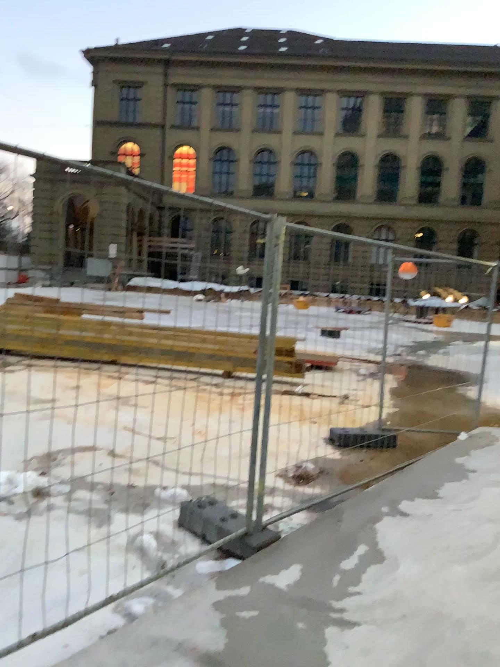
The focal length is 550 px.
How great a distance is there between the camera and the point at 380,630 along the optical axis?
96.4 inches

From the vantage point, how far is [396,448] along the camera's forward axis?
461 centimetres

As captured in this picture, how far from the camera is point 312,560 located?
9.88 ft

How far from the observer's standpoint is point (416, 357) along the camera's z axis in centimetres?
464

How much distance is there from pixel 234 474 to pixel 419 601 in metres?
1.11

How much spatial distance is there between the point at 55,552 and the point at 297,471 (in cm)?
152

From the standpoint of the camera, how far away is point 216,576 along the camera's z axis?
2.86 m

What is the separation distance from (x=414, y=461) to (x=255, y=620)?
2534 millimetres

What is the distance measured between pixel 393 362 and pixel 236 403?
182 cm

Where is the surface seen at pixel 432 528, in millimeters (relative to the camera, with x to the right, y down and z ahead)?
(1130, 1249, 3410)

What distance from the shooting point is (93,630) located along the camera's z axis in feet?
7.95

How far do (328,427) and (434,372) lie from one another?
1.57m

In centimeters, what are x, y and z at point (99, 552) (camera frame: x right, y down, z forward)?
(-83, 125, 305)

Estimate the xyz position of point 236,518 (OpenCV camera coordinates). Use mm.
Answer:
(-69, 1112, 3201)

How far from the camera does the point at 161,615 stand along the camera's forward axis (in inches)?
99.6

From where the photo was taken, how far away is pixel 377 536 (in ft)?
10.8

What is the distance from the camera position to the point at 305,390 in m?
3.56
